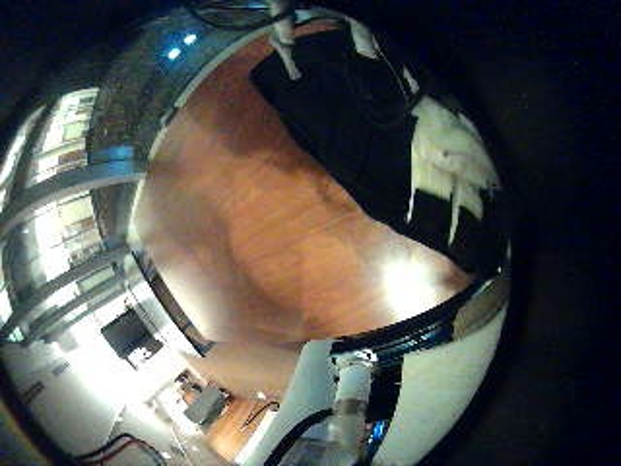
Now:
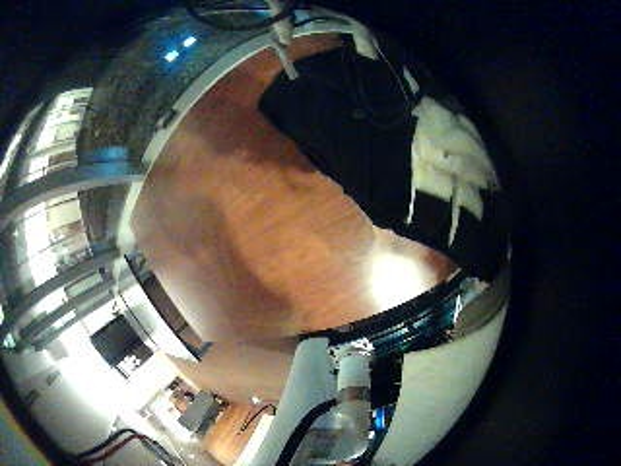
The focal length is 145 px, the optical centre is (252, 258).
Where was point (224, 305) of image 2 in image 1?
[225, 305]
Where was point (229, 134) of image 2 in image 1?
[228, 131]
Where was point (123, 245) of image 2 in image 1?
[131, 242]
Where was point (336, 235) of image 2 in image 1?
[341, 238]
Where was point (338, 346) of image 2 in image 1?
[341, 354]
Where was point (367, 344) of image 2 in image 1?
[371, 355]
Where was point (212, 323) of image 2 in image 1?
[214, 322]
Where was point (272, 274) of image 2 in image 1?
[276, 274]
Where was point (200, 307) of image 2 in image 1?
[203, 305]
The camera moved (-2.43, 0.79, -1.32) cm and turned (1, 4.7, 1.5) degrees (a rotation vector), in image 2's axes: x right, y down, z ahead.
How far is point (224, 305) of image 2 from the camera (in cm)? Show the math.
In image 1: (225, 305)
Lens distortion: small
Corrected for the turn = (225, 305) rotated by (-1, -4.7, -1.5) degrees = (214, 310)
Parallax in x = 214 − 224 = -10 px
Pixels from centre = 214 − 252 = -38 px
Depth = (focal length × move right − pixels from centre × move ahead) ÷ parallax = (145 × (-2.43) − (-38) × (-1.32)) ÷ (-10) = (-352.35 − 50.16) ÷ (-10) = -402.51 ÷ (-10) = 40.3 cm
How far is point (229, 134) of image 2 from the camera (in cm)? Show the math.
In image 1: (228, 131)
Lens distortion: too large to triangulate
Depth by eye ≈ 22.2 cm
